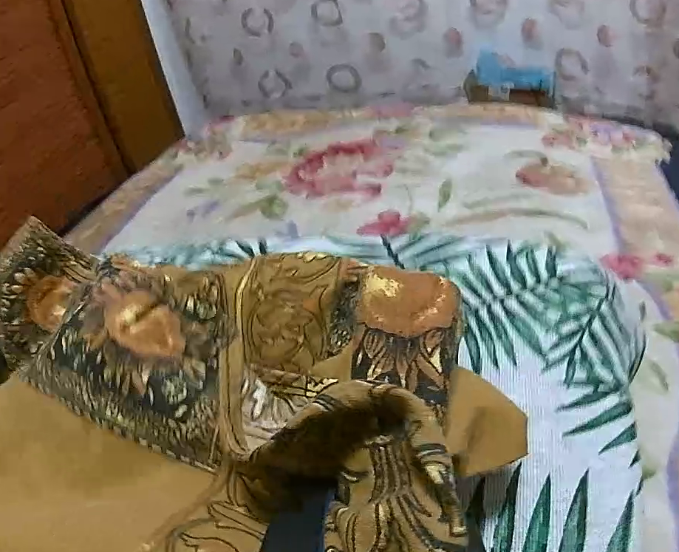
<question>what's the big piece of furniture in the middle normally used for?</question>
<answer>sleeping on</answer>
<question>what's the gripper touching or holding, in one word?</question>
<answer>fabric</answer>
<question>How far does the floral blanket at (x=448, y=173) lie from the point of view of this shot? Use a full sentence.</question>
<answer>Looking through the camera, the floral blanket at (x=448, y=173) is about 0.85 m away.</answer>
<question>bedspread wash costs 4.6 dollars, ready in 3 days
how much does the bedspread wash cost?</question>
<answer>4.6 dollars</answer>
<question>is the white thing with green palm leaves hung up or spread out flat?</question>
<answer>spread out flat</answer>
